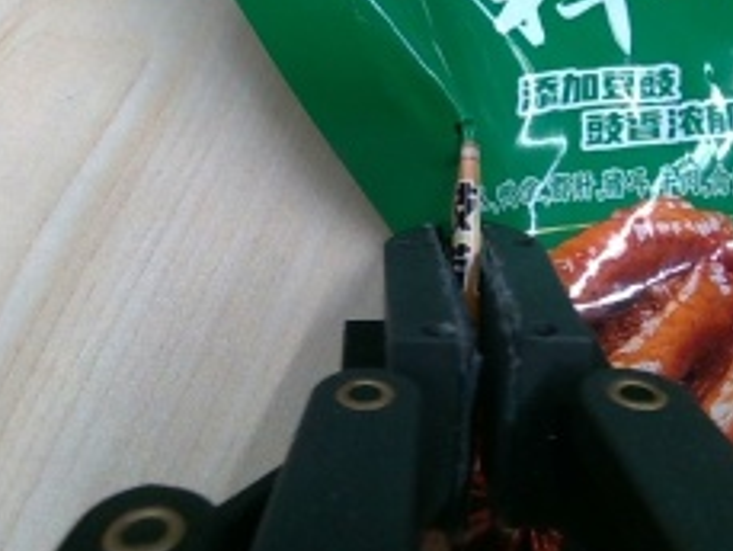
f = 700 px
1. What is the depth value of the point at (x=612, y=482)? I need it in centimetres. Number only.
6.1
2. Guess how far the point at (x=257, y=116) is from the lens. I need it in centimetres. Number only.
12.5
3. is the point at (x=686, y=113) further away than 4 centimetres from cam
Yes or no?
yes
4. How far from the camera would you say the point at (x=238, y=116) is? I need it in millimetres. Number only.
125
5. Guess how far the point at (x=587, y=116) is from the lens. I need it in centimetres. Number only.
10.7
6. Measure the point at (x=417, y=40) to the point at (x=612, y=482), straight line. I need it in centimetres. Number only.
5.9
